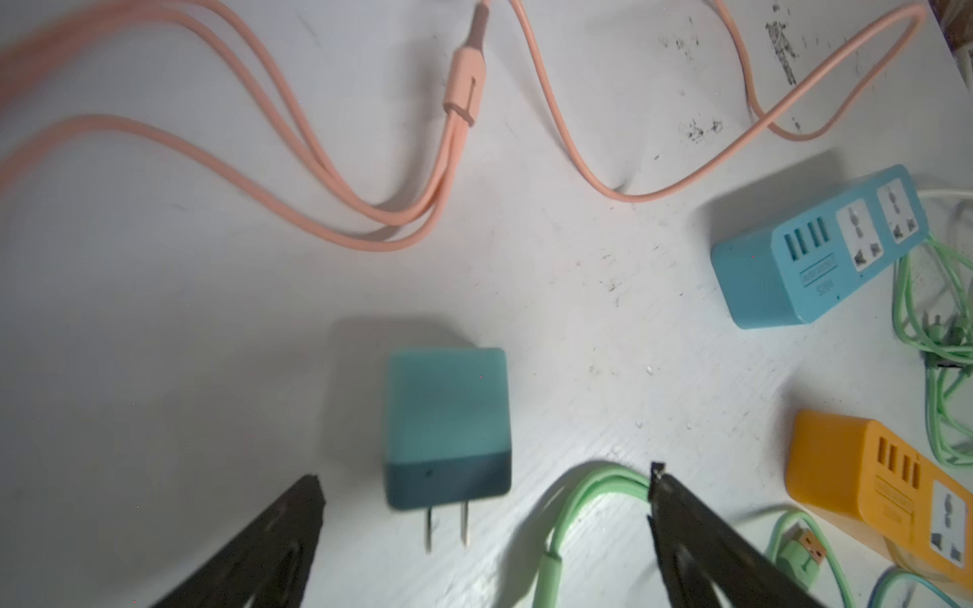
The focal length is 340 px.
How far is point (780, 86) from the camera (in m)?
0.245
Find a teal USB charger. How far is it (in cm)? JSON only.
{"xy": [447, 408], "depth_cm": 11.2}
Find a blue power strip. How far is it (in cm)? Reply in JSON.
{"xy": [788, 269], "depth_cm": 17.1}
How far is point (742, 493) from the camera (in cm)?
18.1
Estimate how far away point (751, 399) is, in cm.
19.3
